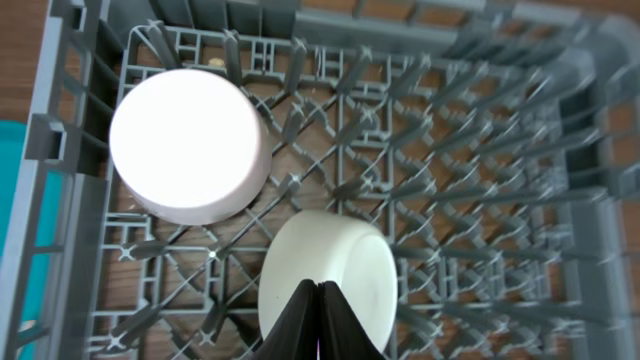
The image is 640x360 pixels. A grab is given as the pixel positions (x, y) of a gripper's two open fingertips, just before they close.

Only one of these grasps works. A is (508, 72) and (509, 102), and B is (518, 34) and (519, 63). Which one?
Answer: A

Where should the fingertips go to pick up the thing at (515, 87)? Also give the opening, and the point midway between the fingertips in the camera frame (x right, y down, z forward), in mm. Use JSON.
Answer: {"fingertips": [[496, 85], [526, 90]], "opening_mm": 31, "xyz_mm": [185, -86, 307]}

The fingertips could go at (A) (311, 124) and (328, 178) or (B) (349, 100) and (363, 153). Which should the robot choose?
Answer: B

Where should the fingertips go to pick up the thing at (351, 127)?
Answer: [[352, 107], [356, 146]]

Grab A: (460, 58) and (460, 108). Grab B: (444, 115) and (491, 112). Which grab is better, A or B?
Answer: A

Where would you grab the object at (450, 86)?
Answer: [[443, 83], [478, 85]]

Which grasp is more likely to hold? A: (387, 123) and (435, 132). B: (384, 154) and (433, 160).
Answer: A

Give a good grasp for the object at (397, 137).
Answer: [[401, 106], [419, 157]]

